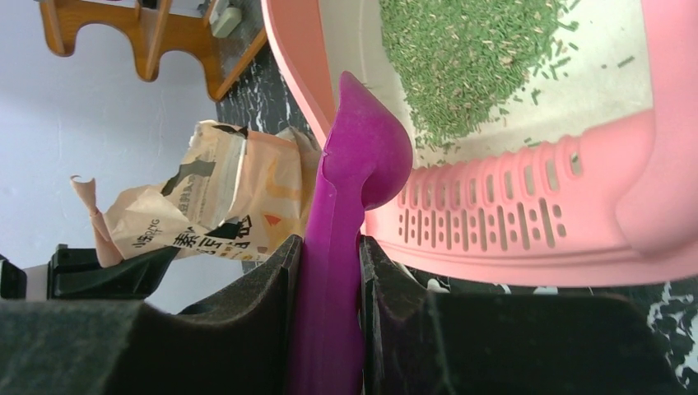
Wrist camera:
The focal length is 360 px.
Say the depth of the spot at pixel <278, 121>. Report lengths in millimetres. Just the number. 618
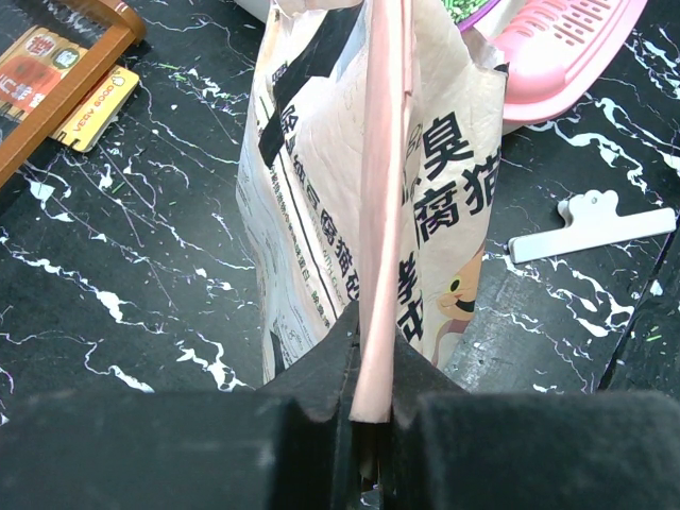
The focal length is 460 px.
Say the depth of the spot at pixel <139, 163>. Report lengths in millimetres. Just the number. 384
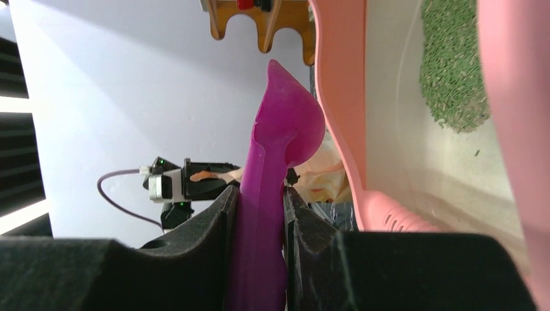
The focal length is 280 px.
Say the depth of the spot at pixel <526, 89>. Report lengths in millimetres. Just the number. 87
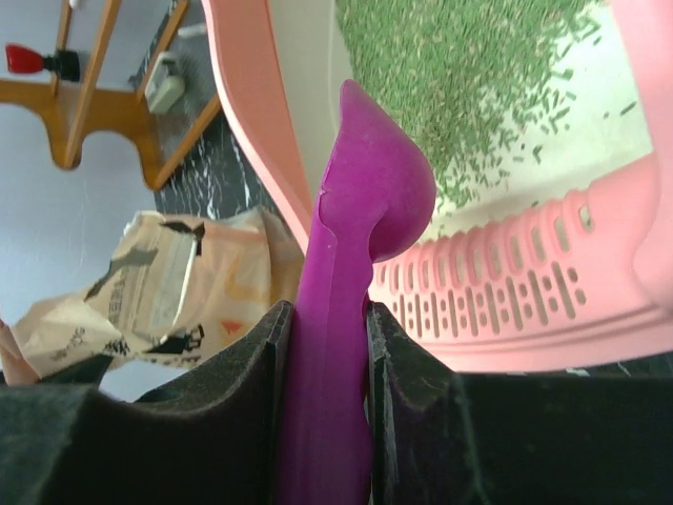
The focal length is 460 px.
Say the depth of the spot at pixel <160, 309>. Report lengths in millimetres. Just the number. 342
